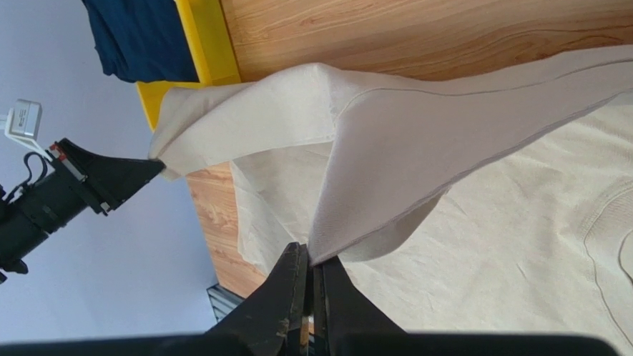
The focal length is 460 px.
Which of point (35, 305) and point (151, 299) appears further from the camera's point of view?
point (151, 299)

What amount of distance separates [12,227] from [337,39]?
40.6cm

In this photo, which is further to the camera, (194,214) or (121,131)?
(194,214)

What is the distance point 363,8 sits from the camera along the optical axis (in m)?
0.43

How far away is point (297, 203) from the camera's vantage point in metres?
0.61

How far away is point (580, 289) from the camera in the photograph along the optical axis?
0.35 m

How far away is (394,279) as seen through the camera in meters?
0.52

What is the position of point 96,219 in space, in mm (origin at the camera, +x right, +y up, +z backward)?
(-423, -79, -880)

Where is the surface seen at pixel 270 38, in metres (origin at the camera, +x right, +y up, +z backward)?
(-0.055, 0.163, -0.549)

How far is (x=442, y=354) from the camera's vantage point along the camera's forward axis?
3.3 centimetres

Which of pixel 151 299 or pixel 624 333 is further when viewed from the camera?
pixel 151 299

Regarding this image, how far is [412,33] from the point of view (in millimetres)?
396

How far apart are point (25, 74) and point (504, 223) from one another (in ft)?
2.65

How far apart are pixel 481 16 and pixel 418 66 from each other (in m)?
0.07

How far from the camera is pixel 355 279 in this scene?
57.8 centimetres

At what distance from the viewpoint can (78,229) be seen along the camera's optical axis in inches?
33.83

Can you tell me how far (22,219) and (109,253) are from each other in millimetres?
414

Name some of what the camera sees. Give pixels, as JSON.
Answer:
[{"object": "cloth", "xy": [421, 174]}]
